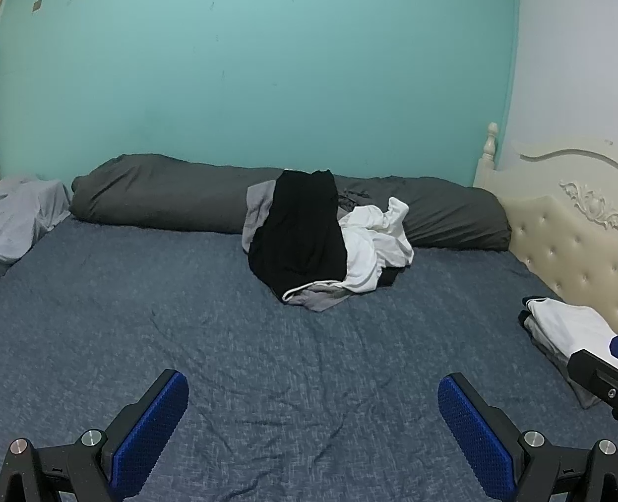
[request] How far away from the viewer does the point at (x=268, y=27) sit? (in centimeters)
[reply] ~104.3 cm
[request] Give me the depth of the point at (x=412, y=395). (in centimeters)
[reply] ~54.4 cm
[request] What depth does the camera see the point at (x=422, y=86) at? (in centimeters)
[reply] ~121.6 cm
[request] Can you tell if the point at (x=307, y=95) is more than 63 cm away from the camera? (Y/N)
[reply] Y
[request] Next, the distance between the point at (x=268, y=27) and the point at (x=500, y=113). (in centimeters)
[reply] ~122.0 cm
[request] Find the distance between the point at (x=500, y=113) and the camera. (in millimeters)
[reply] ~1274 mm
